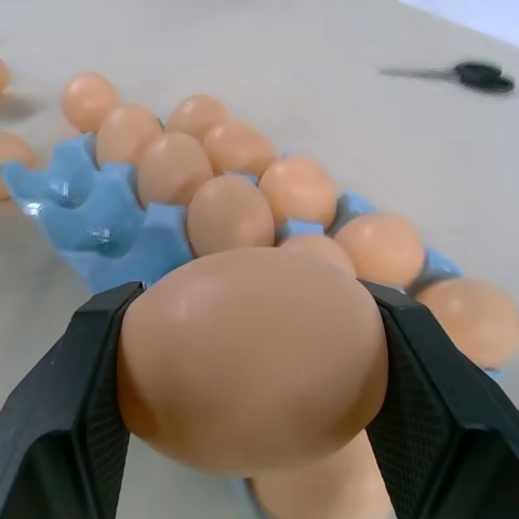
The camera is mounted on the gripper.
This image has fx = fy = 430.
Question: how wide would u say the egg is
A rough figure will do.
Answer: ~5 cm.

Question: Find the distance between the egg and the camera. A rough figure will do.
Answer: ~7 cm.

